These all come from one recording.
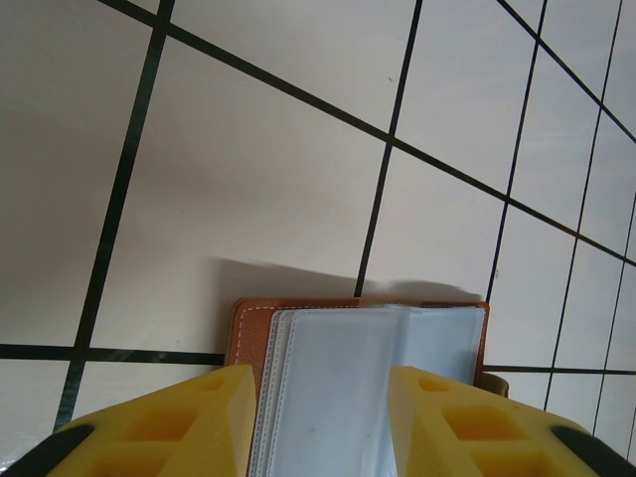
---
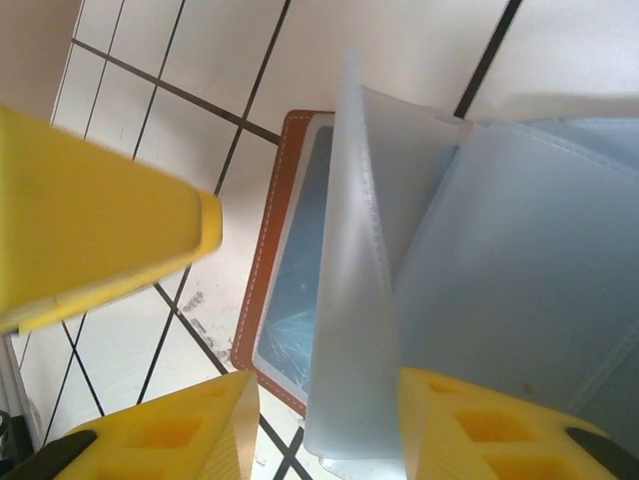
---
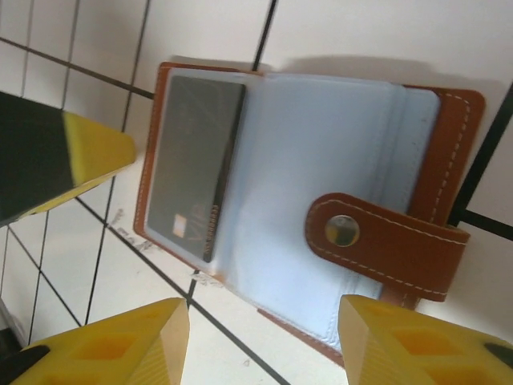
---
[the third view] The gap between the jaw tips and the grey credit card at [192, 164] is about 0.088 m.
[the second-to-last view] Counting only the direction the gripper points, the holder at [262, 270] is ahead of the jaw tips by 0.066 m.
